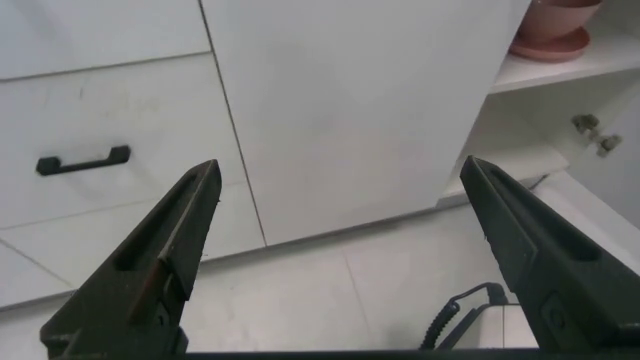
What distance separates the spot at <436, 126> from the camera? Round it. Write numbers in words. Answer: fifty-two centimetres
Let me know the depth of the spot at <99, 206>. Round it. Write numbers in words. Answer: forty-seven centimetres
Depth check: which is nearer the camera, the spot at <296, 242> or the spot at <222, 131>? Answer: the spot at <222, 131>
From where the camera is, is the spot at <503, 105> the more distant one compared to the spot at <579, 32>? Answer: yes
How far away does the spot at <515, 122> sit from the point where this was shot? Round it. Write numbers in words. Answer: eighty-eight centimetres
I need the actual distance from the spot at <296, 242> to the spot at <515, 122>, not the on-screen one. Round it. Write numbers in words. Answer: sixty-seven centimetres
